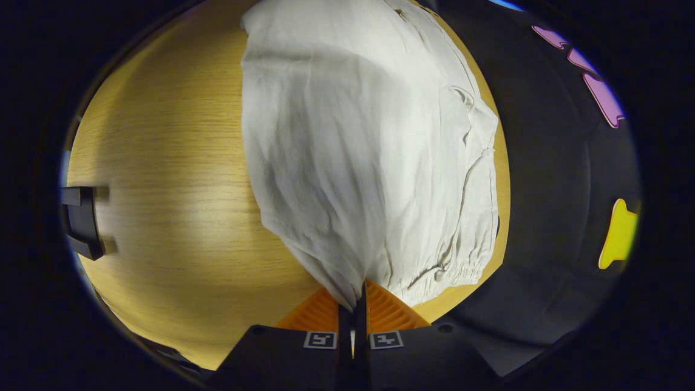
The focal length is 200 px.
Please report the distance between the lens and the elastic waistband seen at [451, 268]. Measure in cm. No need to be exact. Tell me briefly.
20 cm from the camera.
Next, the distance between the elastic waistband seen at [451, 268] and the point at [204, 164]. Measure in cm. No need to be exact. Tell me briefly.
27 cm
Now determine: the point at [337, 156] or the point at [411, 219], which is farther from the camera? Tell me briefly.
The more distant is the point at [411, 219].
What depth does the camera see the point at [455, 275] at? Measure in cm. No need to be exact. Tell me briefly.
Approximately 21 cm.
